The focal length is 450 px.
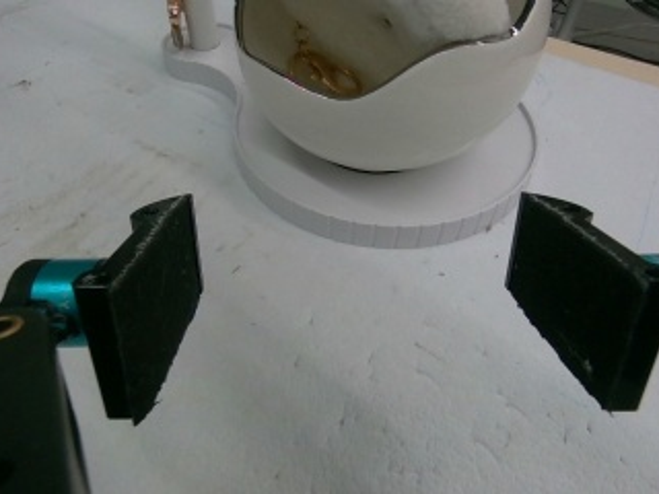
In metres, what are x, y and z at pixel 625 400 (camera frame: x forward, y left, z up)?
(0.083, -0.054, -0.028)

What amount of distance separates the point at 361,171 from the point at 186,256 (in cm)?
13.7

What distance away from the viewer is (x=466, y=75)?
0.158 m

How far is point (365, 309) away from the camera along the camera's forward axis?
0.187 meters

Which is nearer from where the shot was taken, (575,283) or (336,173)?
(575,283)

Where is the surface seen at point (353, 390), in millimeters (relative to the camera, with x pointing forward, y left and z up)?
(165, -9, -53)

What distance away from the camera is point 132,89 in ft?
0.951

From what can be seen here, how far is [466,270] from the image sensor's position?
7.94 inches

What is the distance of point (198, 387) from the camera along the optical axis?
0.164m

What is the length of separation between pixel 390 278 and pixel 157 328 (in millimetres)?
127

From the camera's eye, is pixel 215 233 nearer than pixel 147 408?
No

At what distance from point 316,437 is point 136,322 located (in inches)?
3.80

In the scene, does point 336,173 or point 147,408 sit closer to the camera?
point 147,408

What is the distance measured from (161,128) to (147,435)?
0.179 meters

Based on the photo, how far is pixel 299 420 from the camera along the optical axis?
0.157 meters

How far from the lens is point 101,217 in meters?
0.217

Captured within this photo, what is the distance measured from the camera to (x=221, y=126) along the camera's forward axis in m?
0.266

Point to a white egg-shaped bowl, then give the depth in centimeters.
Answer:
[398, 114], 16.6 centimeters
